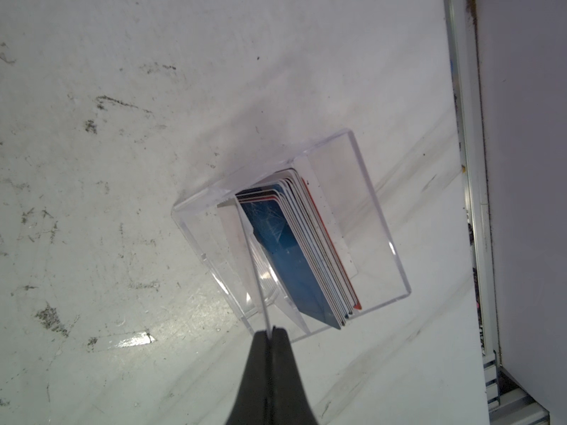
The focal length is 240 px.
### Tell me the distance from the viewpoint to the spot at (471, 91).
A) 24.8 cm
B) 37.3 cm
A

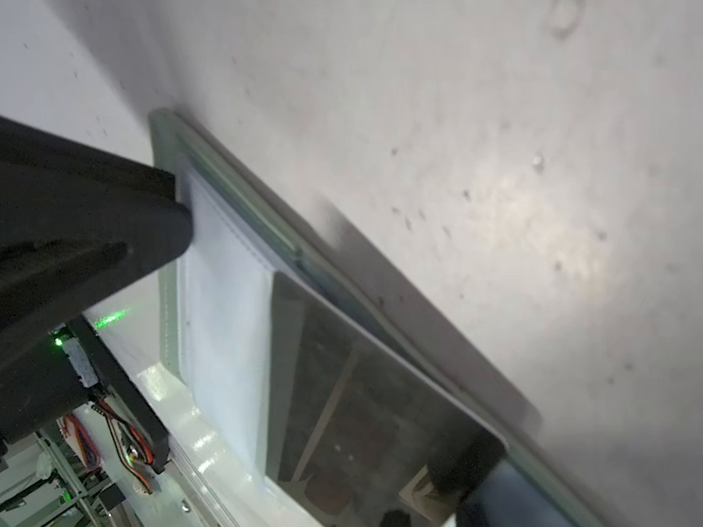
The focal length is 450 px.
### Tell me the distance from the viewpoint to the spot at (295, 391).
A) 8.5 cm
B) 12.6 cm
B

